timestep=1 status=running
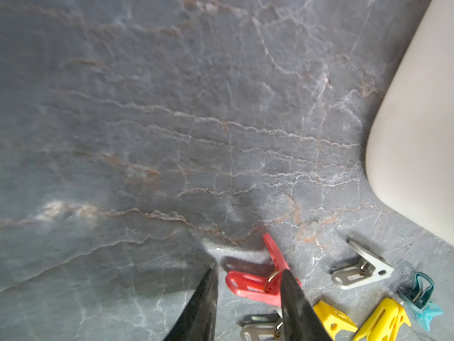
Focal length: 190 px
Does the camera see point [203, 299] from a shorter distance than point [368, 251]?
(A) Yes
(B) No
A
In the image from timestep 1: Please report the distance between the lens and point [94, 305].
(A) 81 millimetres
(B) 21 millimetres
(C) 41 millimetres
A
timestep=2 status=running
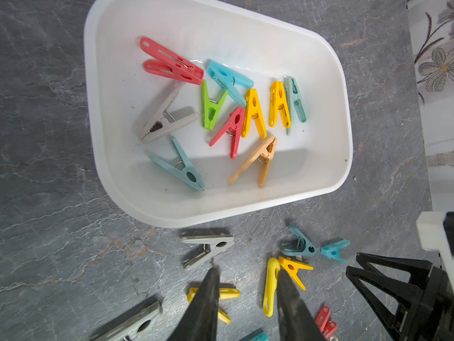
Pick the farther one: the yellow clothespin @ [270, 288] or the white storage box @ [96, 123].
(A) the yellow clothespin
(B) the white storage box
B
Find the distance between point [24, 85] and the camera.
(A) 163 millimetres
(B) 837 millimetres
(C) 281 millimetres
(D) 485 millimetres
A
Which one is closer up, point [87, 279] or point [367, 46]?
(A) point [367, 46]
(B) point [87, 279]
B
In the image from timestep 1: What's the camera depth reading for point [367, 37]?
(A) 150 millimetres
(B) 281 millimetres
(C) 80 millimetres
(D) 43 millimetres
C
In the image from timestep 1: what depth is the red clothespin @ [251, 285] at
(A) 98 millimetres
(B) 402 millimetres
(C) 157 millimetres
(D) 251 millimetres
A
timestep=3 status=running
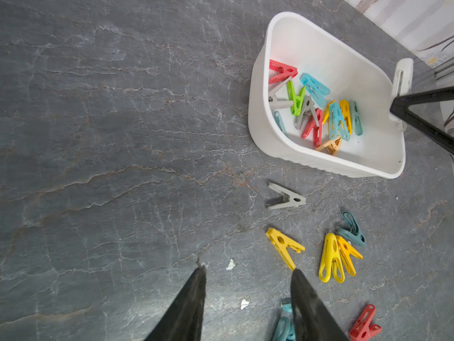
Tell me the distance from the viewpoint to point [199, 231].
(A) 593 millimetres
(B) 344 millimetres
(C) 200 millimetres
C
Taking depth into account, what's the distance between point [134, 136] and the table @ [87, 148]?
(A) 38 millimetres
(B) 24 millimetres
A
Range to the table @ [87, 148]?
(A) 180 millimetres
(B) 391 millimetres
A
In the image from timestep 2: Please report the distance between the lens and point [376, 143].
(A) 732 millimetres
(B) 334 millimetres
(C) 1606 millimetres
B
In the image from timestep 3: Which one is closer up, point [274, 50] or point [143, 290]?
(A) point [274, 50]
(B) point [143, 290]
B
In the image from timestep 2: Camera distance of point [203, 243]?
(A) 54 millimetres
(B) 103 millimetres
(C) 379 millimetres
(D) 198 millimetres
D
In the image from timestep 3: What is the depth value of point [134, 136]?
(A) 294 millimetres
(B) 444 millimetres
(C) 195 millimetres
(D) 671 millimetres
C
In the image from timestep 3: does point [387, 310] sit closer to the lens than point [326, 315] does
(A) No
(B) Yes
A
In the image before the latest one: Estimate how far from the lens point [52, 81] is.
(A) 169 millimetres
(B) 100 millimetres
A
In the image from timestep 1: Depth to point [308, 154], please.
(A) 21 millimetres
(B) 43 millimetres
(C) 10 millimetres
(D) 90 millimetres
D
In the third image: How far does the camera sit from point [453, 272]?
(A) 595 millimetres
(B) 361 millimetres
B
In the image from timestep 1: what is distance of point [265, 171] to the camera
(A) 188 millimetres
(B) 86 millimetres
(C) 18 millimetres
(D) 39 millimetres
B
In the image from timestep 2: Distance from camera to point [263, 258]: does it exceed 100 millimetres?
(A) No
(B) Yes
B
